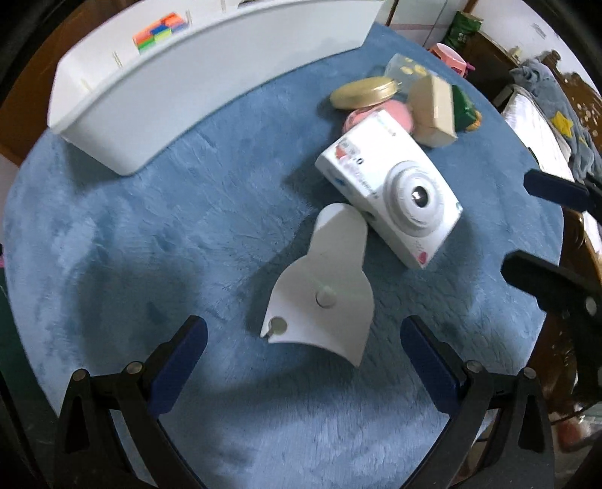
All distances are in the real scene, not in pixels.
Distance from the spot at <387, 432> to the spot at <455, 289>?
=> Looks like 10.8 cm.
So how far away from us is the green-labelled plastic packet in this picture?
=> The camera can't see the green-labelled plastic packet from here.
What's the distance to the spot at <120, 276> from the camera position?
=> Its depth is about 11.8 cm.
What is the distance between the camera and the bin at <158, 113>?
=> The camera is 10.5 cm from the bin at <158, 113>.
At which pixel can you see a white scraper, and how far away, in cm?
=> <324, 290>, 11.0 cm
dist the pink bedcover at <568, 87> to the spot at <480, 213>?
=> I don't see the pink bedcover anywhere in the frame.
